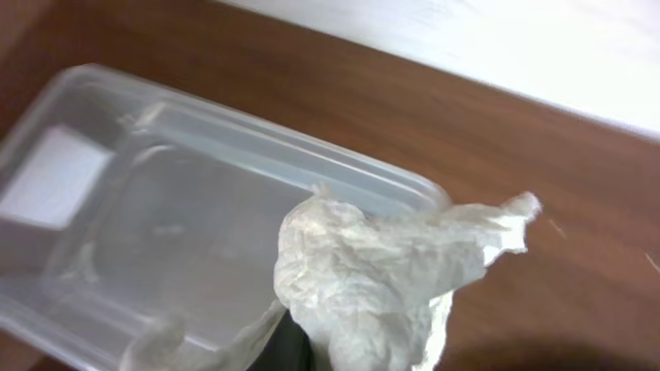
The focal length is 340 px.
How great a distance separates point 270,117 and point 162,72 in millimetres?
154

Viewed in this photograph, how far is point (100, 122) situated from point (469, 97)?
0.375 meters

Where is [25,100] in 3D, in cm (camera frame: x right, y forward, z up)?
(-37.6, 40.8, 10.5)

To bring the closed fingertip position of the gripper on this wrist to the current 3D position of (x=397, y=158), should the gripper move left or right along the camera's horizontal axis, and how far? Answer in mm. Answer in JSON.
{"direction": "right", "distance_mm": 67}

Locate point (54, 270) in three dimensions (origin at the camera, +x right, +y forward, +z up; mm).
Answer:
(-273, 326, -83)

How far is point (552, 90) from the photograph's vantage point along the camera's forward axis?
336 millimetres

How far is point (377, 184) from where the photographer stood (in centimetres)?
32.5

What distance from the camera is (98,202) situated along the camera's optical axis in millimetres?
341

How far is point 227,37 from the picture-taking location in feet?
1.334

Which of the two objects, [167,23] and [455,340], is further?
[167,23]

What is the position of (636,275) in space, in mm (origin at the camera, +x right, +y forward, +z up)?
(261, 283, -77)

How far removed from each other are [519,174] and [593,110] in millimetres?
105

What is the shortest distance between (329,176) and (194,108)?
0.175m

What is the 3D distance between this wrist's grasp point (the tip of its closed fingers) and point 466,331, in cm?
23.9

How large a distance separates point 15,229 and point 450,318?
0.392 meters

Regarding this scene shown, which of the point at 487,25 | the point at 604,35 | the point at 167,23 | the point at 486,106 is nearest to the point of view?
the point at 604,35

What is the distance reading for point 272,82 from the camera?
14.96 inches

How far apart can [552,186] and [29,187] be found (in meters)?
0.469

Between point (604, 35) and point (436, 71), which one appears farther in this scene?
point (436, 71)

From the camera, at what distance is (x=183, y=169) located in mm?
354

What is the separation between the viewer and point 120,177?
35.1cm

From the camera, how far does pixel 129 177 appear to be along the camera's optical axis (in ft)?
1.161

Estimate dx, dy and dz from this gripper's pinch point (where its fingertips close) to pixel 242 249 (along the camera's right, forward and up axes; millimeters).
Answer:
(-84, 226, -28)

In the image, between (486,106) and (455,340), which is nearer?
(455,340)

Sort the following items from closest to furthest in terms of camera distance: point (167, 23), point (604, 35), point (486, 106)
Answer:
point (604, 35)
point (486, 106)
point (167, 23)

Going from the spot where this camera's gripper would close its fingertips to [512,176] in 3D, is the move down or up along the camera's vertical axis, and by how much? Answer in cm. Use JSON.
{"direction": "up", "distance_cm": 4.3}

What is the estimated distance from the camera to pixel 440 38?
34.1 centimetres
